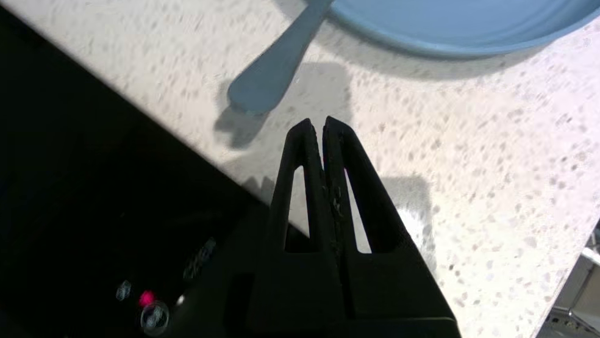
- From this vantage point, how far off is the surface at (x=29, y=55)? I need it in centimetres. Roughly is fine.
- 20 centimetres from the camera.
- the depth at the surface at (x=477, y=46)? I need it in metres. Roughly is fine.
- Around 0.19 metres.
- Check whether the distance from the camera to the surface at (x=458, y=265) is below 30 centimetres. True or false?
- true
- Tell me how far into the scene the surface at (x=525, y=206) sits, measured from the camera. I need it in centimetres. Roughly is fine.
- Looks like 19 centimetres.
